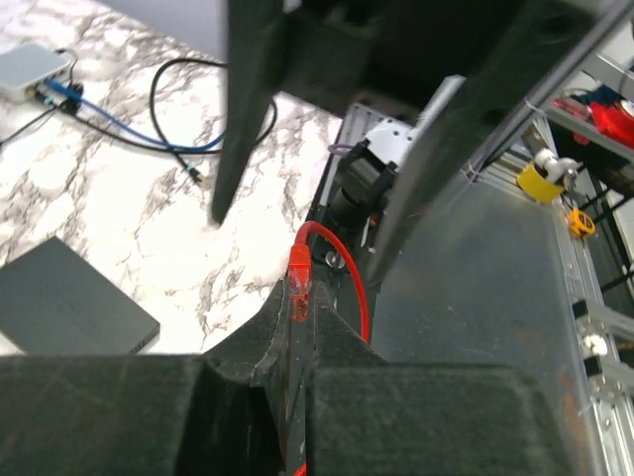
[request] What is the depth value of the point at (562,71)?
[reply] Maybe 64.0 centimetres.
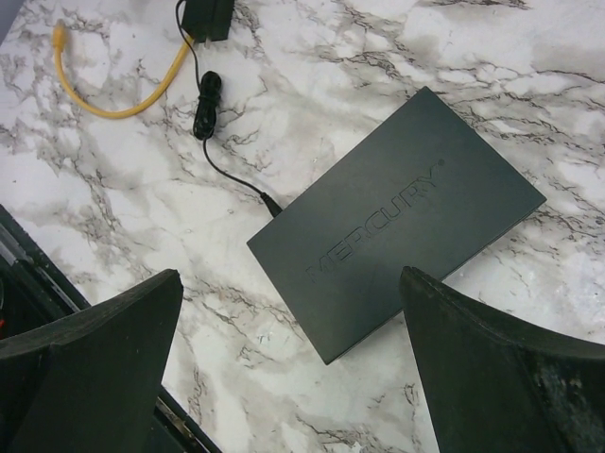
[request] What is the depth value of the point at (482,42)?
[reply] Maybe 24.9 centimetres.
